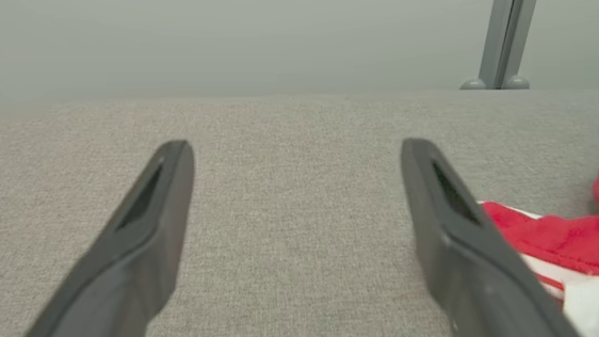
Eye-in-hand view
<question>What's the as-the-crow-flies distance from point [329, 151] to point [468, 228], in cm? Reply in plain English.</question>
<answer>Taking depth into account, point [329, 151] and point [468, 228] are 31.5 cm apart.</answer>
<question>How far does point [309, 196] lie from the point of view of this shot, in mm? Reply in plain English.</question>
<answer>The z-distance from the camera to point [309, 196] is 348 mm.</answer>
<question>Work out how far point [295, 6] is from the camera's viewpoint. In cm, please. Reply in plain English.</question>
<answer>In this image, the depth of point [295, 6] is roughly 72.6 cm.</answer>
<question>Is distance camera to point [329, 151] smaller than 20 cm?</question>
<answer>nope</answer>
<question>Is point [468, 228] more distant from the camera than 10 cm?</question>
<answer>nope</answer>
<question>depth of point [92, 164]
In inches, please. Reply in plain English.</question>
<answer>Point [92, 164] appears at a camera distance of 15.5 in.</answer>
